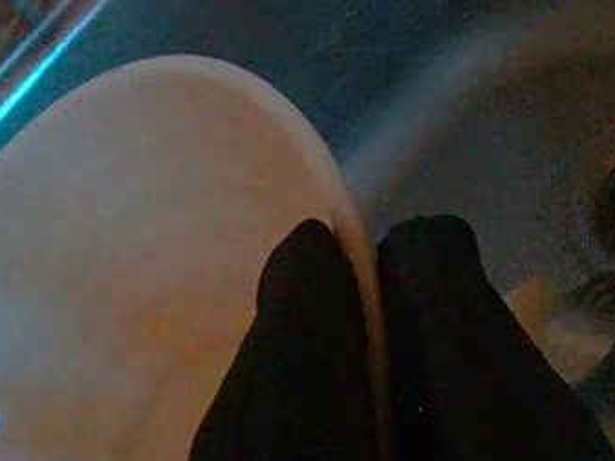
Is pixel (460, 39) farther from the camera than pixel (213, 458)?
Answer:
yes
Is pixel (246, 381) farther from the camera than pixel (421, 6)?
Answer:
no
Is pixel (568, 419) farther from the camera than pixel (74, 368)?
Answer:
no
Guess how far pixel (44, 350) is from the lens. In centimetres, please.
Answer:
17.7 centimetres
